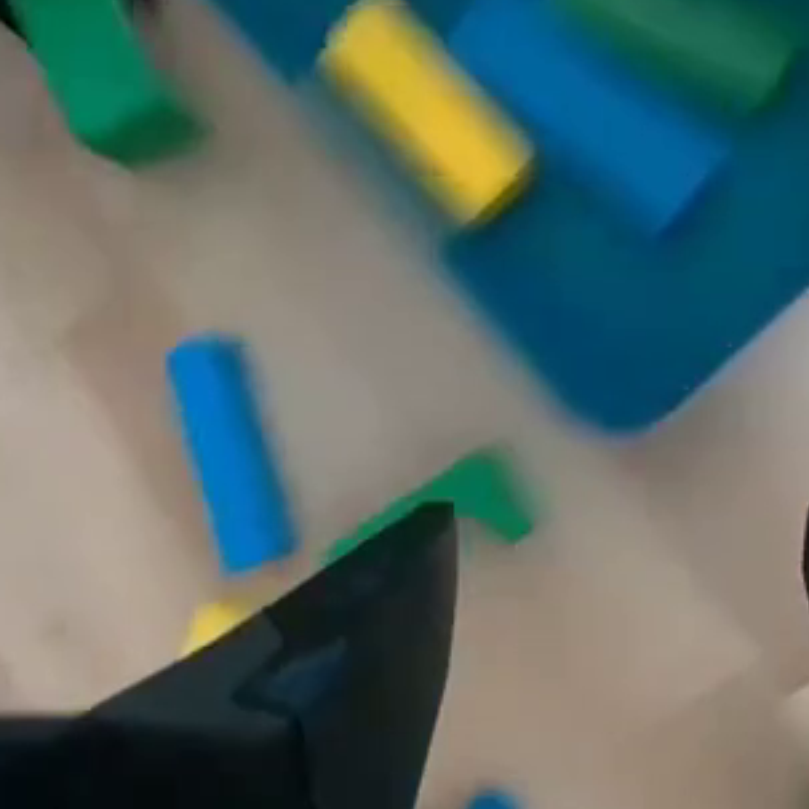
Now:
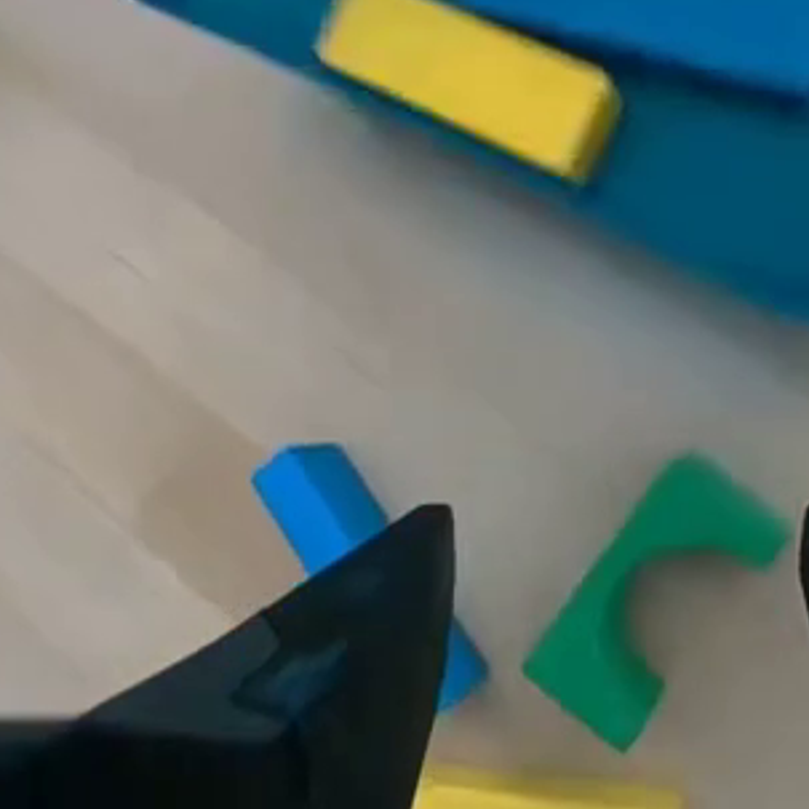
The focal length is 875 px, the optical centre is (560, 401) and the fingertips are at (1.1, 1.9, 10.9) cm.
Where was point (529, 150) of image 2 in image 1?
[455, 189]
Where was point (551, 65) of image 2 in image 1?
[494, 132]
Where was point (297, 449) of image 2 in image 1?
[212, 345]
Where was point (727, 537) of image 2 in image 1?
[493, 518]
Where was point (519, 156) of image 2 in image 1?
[446, 189]
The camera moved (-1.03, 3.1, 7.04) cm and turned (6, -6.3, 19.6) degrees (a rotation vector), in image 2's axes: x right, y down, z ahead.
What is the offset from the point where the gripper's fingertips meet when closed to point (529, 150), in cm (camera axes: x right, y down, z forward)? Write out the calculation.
In image 1: (455, 189)
Lens distortion: small
Without the rotation = (455, 189) rotated by (-6, 6.3, -19.6) degrees = (503, 314)
Shift in y = 314 − 150 = 164 px
Pixels from centre = 314 − 401 = -87 px
Depth = (focal length × move down − pixels from centre × move ahead) / shift = (875 × 3.1 − (-87) × 7.04) / 164 = (2712.5 − (-612.48)) / 164 = 3324.98 / 164 = 20.3 cm
Right of the camera = (x − centre x) × depth / focal length = (529 − 560) × 20.3 / 875 = -0.7 cm
Down from the camera = (y − centre y) × depth / focal length = (150 − 401) × 20.3 / 875 = -5.8 cm
Offset = (right, down, depth) − fingertips = (-0.7, -5.8, 20.3) − (1.1, 1.9, 10.9) = (-1.8, -7.7, 9.4) cm
Between the fingers? no
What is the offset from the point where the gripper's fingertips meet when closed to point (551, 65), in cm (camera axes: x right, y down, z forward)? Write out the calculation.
In image 1: (494, 132)
Lens distortion: small
Without the rotation = (494, 132) rotated by (-6, 6.3, -19.6) degrees = (521, 250)
Shift in y = 250 − 65 = 185 px
Pixels from centre = 250 − 401 = -151 px
Depth = (focal length × move down − pixels from centre × move ahead) / shift = (875 × 3.1 − (-151) × 7.04) / 185 = (2712.5 − (-1063.04)) / 185 = 3775.54 / 185 = 20.4 cm
Right of the camera = (x − centre x) × depth / focal length = (551 − 560) × 20.4 / 875 = -0.2 cm
Down from the camera = (y − centre y) × depth / focal length = (65 − 401) × 20.4 / 875 = -7.8 cm
Offset = (right, down, depth) − fingertips = (-0.2, -7.8, 20.4) − (1.1, 1.9, 10.9) = (-1.3, -9.7, 9.5) cm
Between the fingers? no
